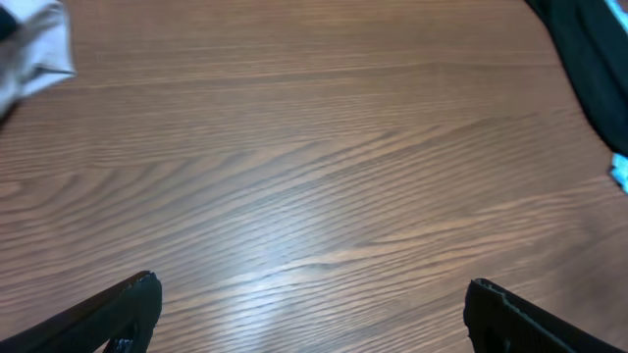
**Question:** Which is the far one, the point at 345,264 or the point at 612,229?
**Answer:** the point at 612,229

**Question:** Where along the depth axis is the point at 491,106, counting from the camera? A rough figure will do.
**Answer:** roughly 46 cm

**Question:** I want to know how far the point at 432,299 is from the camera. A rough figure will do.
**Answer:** roughly 32 cm

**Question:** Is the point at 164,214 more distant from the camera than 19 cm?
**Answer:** yes

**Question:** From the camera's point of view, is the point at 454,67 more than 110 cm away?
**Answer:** no

